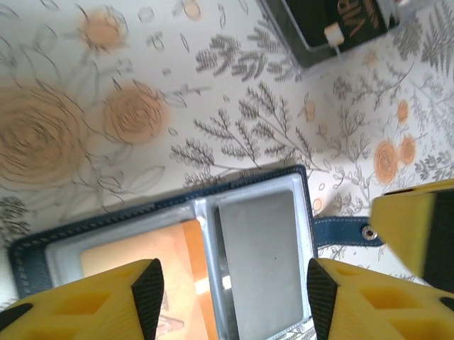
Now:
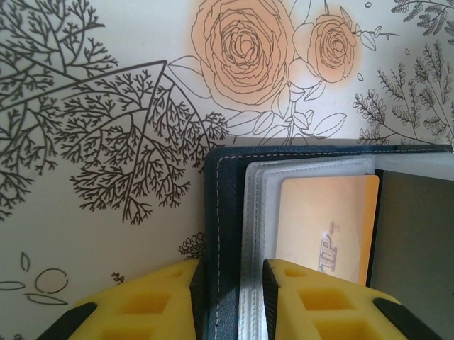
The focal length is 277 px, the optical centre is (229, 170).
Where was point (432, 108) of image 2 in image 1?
[272, 137]
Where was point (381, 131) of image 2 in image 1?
[213, 170]
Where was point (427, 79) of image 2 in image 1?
[258, 115]
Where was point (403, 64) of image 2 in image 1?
[224, 109]
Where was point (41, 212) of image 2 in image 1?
out of view
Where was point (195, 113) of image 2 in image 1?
out of view
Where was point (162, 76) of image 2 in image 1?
out of view
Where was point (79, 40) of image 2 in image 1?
out of view
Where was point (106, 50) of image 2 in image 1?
out of view
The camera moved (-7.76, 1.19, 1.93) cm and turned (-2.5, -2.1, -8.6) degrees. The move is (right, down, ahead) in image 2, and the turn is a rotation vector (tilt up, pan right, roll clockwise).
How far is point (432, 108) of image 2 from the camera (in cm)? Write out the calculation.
Match in image 1: (272, 137)
Lens distortion: small
Without the rotation = (272, 137) rotated by (2.5, 2.1, 8.6) degrees = (288, 132)
Shift in x = 288 - 432 = -144 px
Pixels from centre = 288 - 229 = 59 px
Depth = (focal length * move right - pixels from centre * move ahead) / shift = (277 * (-7.76) - 59 * 1.93) / (-144) = (-2149.52 - 113.87) / (-144) = -2263.39 / (-144) = 15.7 cm
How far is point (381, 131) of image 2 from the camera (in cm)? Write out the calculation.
Match in image 1: (213, 170)
Lens distortion: small
Without the rotation = (213, 170) rotated by (2.5, 2.1, 8.6) degrees = (224, 156)
Shift in x = 224 - 381 = -157 px
Pixels from centre = 224 - 229 = -5 px
Depth = (focal length * move right - pixels from centre * move ahead) / shift = (277 * (-7.76) - (-5) * 1.93) / (-157) = (-2149.52 - (-9.65)) / (-157) = -2139.87 / (-157) = 13.6 cm
